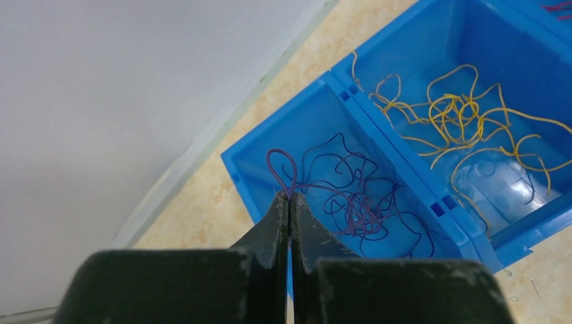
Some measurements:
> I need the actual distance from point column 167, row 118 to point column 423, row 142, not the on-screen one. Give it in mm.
Roughly 356 mm
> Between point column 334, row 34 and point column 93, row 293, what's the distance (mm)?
Roughly 475 mm
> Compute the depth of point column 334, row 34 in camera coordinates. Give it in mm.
Roughly 448 mm
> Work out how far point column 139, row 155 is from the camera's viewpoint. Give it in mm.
Roughly 437 mm
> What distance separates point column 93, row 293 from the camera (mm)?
Roughly 31 mm
